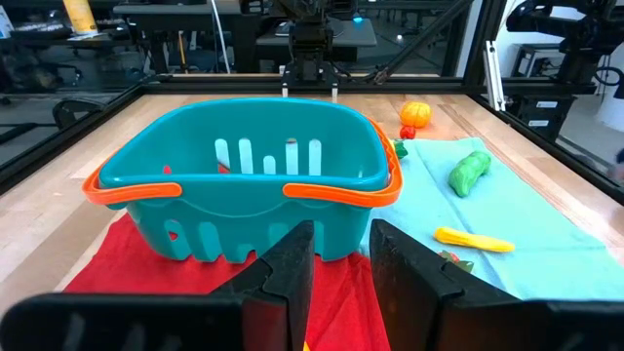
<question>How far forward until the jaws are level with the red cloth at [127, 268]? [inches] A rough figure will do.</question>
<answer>5 in.</answer>
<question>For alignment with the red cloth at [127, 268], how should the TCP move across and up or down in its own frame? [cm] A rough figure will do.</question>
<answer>17 cm to the left / 11 cm down.</answer>
